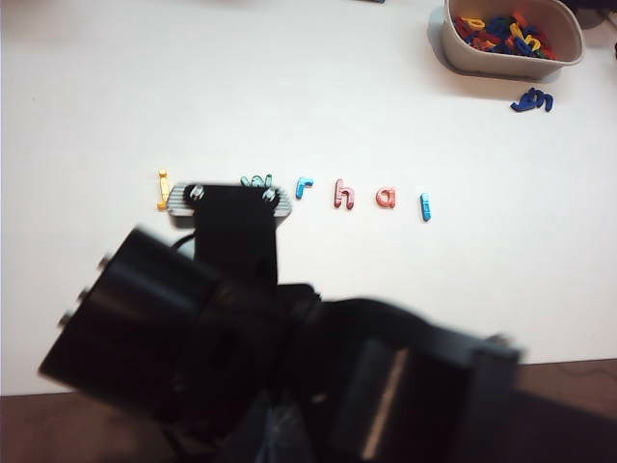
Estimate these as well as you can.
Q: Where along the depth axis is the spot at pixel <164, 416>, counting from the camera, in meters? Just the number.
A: 0.146
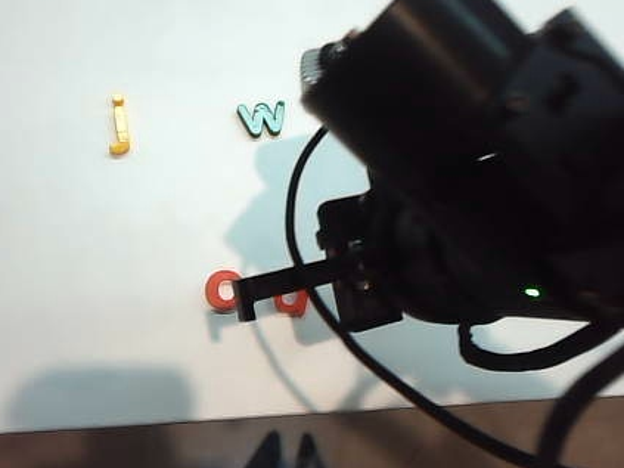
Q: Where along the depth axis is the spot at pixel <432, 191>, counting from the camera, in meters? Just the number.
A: 0.173
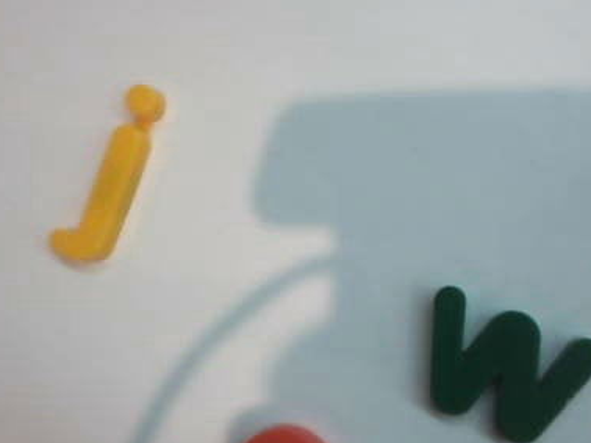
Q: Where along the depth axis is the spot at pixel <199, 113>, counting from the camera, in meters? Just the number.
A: 0.156
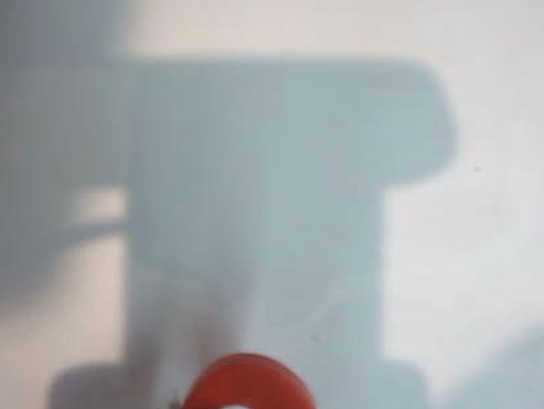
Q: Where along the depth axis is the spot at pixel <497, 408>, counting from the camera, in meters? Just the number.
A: 0.131
